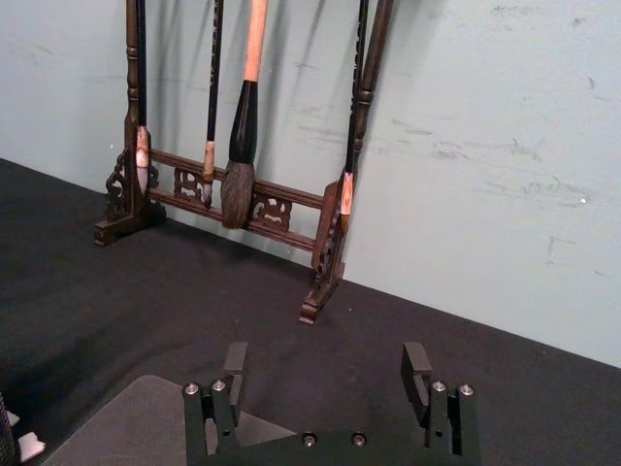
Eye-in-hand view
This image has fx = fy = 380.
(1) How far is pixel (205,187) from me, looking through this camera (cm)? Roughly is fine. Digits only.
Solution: 39
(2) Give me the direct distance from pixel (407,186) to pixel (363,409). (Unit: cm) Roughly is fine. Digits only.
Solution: 21
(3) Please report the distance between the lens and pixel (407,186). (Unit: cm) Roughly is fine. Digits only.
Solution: 38
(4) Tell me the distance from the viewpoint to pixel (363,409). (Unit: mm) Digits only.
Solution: 272
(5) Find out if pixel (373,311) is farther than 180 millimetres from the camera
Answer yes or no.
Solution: Yes.
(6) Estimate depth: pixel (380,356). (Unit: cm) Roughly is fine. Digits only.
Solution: 32
